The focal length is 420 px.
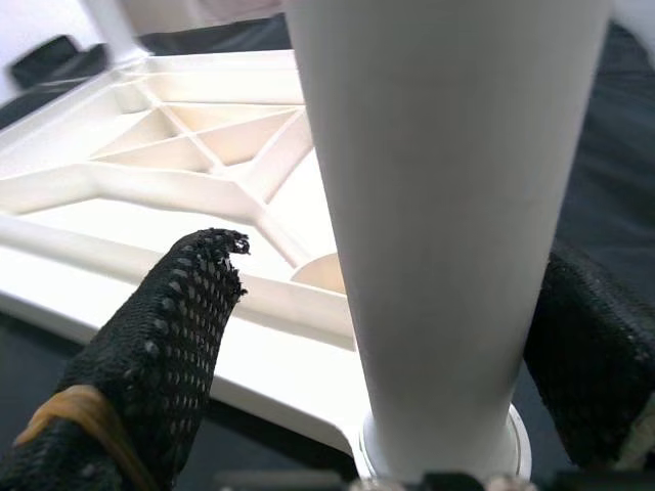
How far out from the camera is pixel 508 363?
71 millimetres

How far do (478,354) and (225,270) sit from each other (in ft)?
0.17

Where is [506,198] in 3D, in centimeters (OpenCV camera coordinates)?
(2.2, -0.5, 5.1)

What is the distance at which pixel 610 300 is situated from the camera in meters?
0.06

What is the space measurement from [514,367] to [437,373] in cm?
1.7

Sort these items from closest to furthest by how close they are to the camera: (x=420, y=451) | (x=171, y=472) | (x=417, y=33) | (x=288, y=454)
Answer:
(x=417, y=33)
(x=171, y=472)
(x=420, y=451)
(x=288, y=454)

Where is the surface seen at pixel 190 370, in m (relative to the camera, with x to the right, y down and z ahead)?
(-0.022, 0.021, 0.068)

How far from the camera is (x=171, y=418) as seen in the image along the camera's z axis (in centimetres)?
6.2

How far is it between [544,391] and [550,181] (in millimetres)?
42

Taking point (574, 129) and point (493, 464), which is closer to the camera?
point (574, 129)

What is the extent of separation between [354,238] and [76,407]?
1.68 inches

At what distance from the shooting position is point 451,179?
50 mm

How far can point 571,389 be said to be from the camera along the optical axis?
2.61 inches

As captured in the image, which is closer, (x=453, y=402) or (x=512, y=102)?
(x=512, y=102)

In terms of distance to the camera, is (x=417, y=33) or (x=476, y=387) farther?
(x=476, y=387)

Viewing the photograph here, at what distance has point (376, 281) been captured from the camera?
0.06 m

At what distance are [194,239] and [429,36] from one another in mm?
61

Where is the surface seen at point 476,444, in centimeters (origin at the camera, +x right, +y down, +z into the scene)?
(3.0, 4.2, 8.4)

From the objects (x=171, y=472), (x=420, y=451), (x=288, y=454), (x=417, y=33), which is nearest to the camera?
(x=417, y=33)

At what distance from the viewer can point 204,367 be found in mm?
74

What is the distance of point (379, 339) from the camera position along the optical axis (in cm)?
7.0

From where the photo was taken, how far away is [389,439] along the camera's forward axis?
0.295 ft
